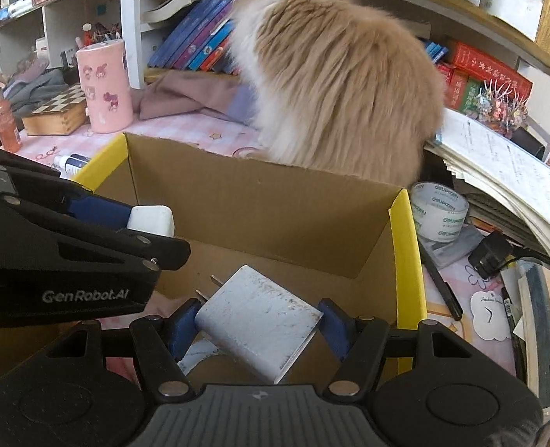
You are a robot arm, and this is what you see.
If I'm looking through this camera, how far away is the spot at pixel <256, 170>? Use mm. 224 mm
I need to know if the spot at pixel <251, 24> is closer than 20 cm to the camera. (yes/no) no
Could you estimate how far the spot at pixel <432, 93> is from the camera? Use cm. 29.4 cm
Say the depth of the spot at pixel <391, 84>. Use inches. 11.1 in
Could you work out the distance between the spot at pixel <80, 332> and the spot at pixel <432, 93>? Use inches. 15.4 in
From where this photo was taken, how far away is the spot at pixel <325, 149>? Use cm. 33.0 cm
